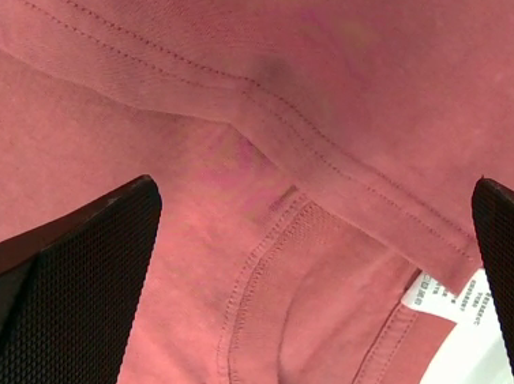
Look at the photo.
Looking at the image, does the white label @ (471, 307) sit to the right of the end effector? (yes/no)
Yes
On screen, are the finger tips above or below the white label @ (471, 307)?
Above
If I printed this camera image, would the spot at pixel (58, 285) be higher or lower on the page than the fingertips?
Lower
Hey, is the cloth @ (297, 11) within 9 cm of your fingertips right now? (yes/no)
Yes
